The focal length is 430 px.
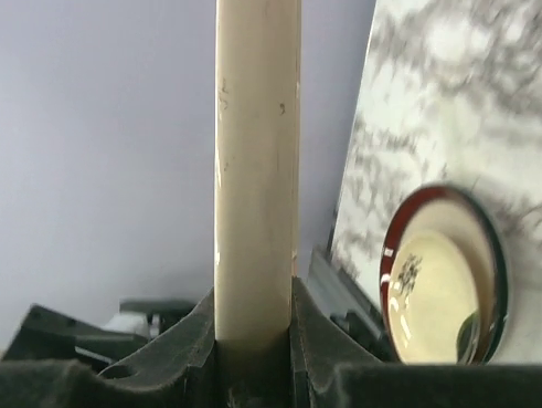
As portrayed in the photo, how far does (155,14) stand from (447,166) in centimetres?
46.5

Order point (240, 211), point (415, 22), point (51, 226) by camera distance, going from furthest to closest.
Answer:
1. point (51, 226)
2. point (415, 22)
3. point (240, 211)

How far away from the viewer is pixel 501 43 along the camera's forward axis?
40.3cm

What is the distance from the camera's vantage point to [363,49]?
2.386 ft

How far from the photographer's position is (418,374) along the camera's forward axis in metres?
0.032

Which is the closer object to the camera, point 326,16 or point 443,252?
point 443,252

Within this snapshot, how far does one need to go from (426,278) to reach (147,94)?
48.9 cm

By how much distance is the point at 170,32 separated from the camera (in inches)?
25.89

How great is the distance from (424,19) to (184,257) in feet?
1.742

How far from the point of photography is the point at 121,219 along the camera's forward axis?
2.406 ft

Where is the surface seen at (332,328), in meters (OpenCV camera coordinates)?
(0.013, 0.027, 0.093)

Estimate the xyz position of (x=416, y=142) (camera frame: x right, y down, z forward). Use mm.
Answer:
(178, -75, 530)

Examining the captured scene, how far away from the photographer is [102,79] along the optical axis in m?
0.657

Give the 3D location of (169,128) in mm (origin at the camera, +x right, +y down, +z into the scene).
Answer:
(-162, -119, 702)

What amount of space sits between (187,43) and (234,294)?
25.28 inches

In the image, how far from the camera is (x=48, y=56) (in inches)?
24.85

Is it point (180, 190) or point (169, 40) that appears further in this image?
point (180, 190)

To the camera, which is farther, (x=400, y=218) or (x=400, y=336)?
(x=400, y=218)

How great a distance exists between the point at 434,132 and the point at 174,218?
45.0cm

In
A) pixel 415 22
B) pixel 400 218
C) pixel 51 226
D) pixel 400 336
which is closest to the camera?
pixel 400 336

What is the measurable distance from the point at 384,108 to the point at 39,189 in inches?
21.30

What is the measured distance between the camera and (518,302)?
367 millimetres

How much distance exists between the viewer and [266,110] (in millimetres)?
85
